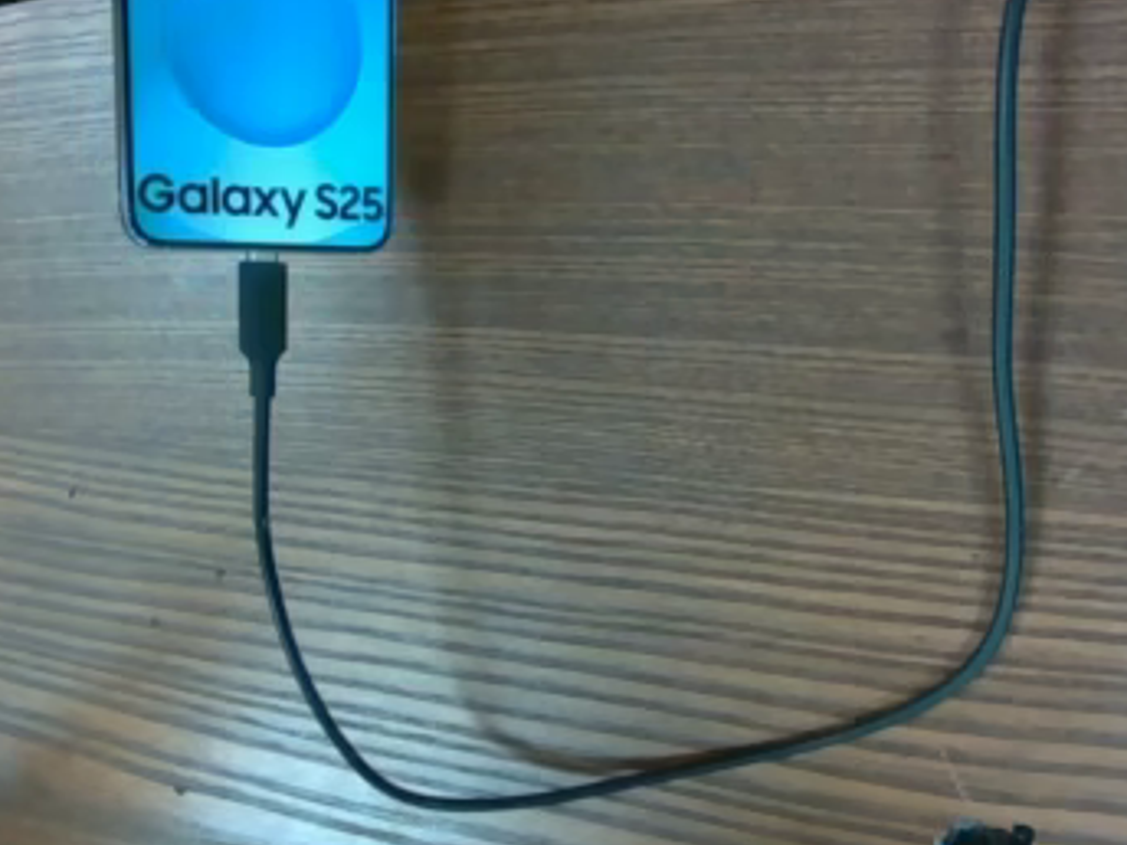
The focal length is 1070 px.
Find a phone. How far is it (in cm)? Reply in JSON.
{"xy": [257, 34], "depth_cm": 24.9}
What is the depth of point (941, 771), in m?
0.27
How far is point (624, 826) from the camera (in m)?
0.30
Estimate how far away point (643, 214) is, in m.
0.27
